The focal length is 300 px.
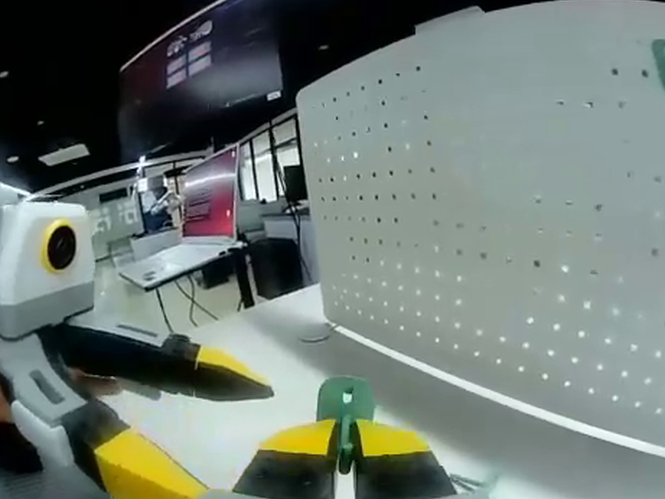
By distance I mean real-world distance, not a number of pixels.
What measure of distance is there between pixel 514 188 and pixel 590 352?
15.3 cm

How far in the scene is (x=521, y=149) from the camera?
199 millimetres

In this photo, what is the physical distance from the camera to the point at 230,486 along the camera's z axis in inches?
7.66

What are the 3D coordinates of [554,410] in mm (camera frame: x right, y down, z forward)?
(211, 147, 202)

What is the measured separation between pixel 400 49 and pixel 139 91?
82.7 cm

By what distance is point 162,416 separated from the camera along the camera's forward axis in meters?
0.289

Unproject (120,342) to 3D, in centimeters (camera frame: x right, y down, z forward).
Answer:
(-12.0, 4.9, 13.5)

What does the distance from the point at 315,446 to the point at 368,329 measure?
339 mm

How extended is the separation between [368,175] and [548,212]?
20.2 cm

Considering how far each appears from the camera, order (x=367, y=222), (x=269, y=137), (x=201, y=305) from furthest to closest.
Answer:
(x=269, y=137) → (x=201, y=305) → (x=367, y=222)

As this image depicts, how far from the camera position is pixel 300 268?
2.823m

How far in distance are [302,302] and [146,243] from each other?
3.989 m

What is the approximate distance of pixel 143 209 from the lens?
4.384 meters

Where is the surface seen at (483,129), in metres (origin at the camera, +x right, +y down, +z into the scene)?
(0.126, -0.104, 0.221)

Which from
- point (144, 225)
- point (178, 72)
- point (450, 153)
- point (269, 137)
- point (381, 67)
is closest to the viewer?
point (450, 153)

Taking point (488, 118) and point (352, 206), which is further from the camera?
point (352, 206)

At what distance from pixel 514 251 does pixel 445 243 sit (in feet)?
0.237

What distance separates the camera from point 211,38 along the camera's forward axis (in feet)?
1.895

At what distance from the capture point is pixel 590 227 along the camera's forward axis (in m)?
0.166

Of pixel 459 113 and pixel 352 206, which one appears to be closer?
pixel 459 113

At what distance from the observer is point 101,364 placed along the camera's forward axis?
0.126 meters

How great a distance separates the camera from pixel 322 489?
56 mm

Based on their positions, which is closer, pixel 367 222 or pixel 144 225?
pixel 367 222
